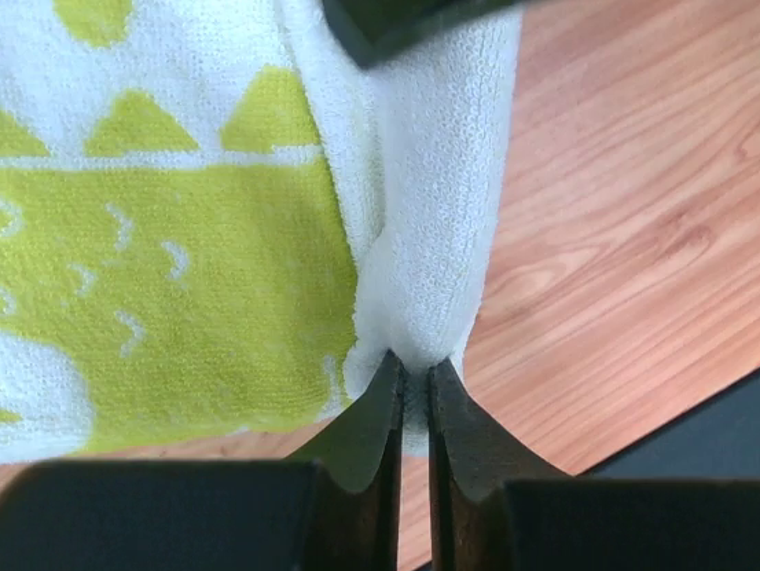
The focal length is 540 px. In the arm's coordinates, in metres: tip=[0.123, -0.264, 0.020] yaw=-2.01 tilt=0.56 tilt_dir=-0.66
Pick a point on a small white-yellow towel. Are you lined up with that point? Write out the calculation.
Small white-yellow towel: pixel (165, 238)
Going straight down, the gripper lands at: (414, 357)
Gap right in the image ≈ -0.063 m
Gap up in the image ≈ 0.038 m
Image right, in the arm's axes = (cos(yaw), sin(yaw)) = (cos(-2.01), sin(-2.01)) = (-0.425, -0.905)
Image up, in the arm's axes = (-sin(yaw), cos(yaw)) = (0.905, -0.425)
Move = gap right × image right + gap up × image up = -0.063 × (-0.425, -0.905) + 0.038 × (0.905, -0.425) = (0.061, 0.041) m
Goal = tip + move = (0.123, -0.264) + (0.061, 0.041) = (0.184, -0.223) m
Distance to move = √(0.061² + 0.041²) = 0.073 m
Lined up (within 0.02 m)? 0.073 ≥ 0.02, so no
